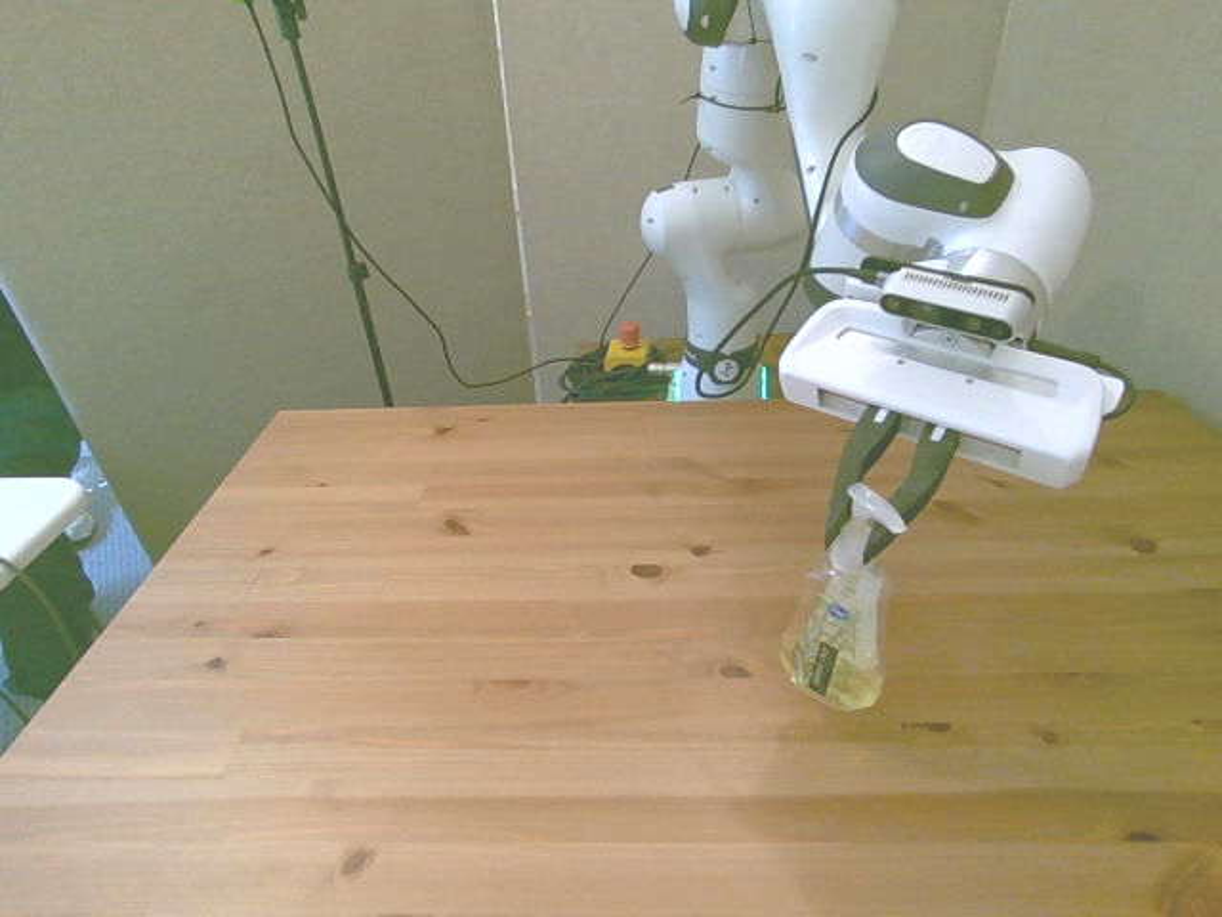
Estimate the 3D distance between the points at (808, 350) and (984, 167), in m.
0.170
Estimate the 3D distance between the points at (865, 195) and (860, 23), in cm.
20.1
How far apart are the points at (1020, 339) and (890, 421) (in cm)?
9.8
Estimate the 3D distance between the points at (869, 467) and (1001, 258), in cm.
16.8
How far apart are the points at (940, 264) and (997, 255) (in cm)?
3.6
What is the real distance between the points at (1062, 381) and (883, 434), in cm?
10.9
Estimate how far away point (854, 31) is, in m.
0.629
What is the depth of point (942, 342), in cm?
49.8
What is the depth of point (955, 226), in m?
0.516
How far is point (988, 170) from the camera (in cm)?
51.0
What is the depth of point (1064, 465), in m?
0.435
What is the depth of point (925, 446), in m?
0.466
